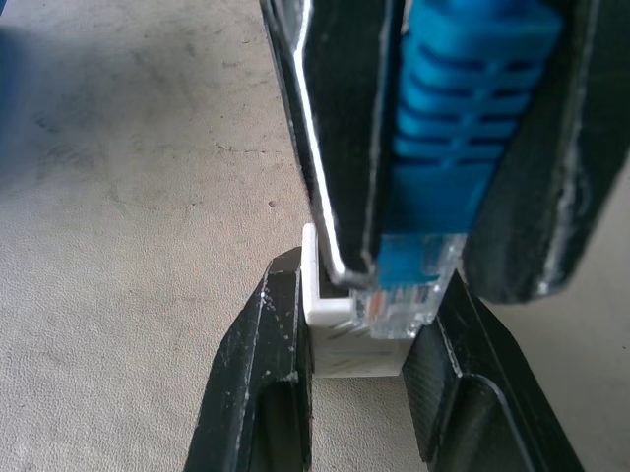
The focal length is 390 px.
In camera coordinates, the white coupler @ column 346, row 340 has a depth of 0.074 meters.
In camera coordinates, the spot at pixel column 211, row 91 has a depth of 0.134 meters.
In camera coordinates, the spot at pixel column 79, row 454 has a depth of 0.080 meters.
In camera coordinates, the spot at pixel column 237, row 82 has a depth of 0.137 meters.
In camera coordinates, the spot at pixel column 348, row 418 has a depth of 0.077 meters.
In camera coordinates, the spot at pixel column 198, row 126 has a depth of 0.126 meters.
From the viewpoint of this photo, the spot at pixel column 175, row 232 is 0.107 meters away.
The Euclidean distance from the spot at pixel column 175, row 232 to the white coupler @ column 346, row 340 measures 0.059 meters.
